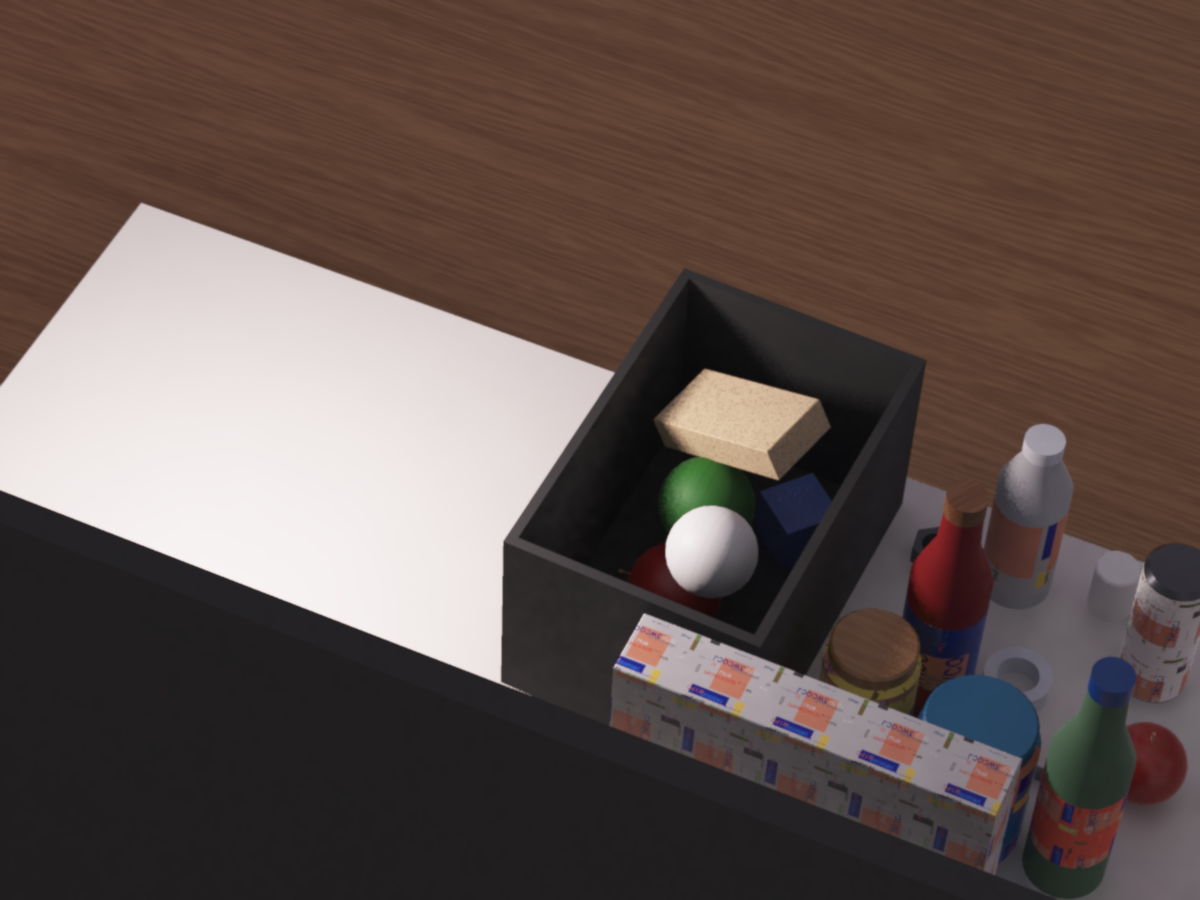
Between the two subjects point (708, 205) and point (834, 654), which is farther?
point (708, 205)

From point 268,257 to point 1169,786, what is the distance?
872 millimetres

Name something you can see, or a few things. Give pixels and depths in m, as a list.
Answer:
- can (1164,622): 2.320 m
- box (742,423): 2.341 m

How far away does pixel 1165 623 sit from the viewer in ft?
7.612

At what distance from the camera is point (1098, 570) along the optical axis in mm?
2418

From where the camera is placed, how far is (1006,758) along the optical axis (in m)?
2.141

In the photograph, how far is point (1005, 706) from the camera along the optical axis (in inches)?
87.85

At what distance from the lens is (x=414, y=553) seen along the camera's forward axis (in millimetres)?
2466

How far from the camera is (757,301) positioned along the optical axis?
241.7cm

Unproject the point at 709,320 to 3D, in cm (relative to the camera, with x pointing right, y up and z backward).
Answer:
(8.4, 9.9, -245.3)

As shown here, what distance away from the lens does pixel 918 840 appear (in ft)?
7.114

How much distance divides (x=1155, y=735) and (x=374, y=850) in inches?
28.34

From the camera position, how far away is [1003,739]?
7.261 feet

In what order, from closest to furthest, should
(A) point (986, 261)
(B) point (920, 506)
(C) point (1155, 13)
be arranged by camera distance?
(B) point (920, 506)
(A) point (986, 261)
(C) point (1155, 13)

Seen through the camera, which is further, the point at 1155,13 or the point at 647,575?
the point at 1155,13

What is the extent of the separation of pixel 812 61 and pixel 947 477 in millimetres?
719

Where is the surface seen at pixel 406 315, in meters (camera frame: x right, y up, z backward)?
(-0.159, 0.110, -2.625)

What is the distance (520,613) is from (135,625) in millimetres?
590
